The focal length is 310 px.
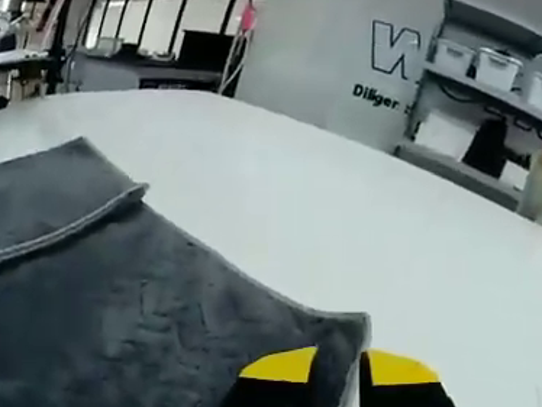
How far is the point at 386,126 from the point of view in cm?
245.3

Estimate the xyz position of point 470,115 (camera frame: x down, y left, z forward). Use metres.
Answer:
(-0.761, -1.613, 2.068)

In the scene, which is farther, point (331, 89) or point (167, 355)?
point (331, 89)

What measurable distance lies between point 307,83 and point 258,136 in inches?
84.13

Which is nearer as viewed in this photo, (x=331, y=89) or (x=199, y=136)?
(x=199, y=136)

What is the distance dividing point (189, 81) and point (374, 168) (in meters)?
2.388

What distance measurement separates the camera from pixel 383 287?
28.3cm

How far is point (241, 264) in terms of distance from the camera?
27.4cm

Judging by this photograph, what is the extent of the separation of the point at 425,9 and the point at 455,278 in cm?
269.4

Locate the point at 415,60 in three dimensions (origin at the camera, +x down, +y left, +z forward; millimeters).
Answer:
(-1258, -1181, 2209)

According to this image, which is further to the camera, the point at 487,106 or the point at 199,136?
the point at 487,106

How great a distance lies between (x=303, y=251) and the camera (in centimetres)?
31.7

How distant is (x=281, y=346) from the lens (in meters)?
0.193

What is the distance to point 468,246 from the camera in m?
0.422

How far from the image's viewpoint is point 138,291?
0.208 meters

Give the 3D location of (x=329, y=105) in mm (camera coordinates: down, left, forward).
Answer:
(-883, -500, 2595)

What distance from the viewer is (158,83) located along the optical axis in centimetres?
234.9

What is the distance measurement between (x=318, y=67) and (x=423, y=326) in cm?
266.7

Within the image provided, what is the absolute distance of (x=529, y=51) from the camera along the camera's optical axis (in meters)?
1.542

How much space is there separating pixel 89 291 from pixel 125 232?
0.082 m

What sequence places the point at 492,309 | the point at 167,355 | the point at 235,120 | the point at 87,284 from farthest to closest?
the point at 235,120 > the point at 492,309 > the point at 87,284 > the point at 167,355

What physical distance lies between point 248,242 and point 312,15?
2747 mm

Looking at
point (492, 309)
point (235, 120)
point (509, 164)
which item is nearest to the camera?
point (492, 309)
